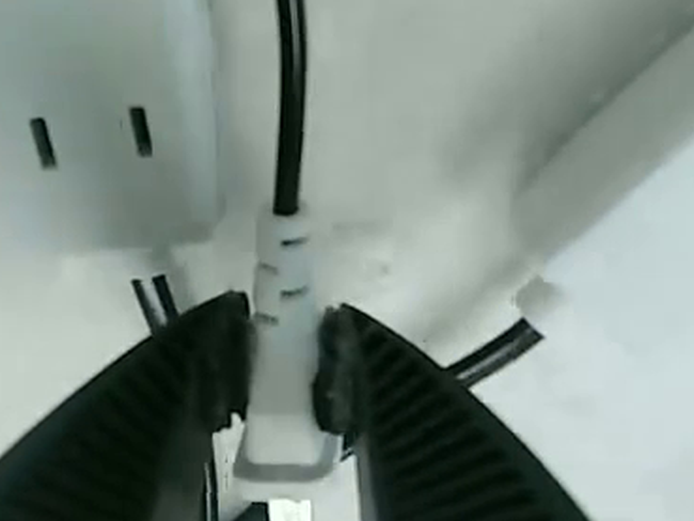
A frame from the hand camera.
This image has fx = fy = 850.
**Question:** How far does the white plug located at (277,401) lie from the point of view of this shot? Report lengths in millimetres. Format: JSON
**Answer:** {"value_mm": 123}

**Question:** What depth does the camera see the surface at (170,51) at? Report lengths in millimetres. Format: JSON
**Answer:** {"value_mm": 104}

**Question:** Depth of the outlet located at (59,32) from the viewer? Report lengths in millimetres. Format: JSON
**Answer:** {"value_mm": 101}

